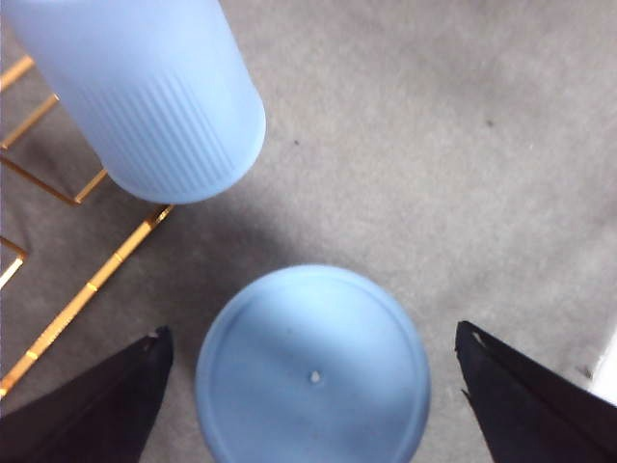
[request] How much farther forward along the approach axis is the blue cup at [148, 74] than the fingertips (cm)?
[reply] 5 cm
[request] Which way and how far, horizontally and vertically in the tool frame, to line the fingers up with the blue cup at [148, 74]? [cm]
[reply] left: 5 cm, then up: 7 cm
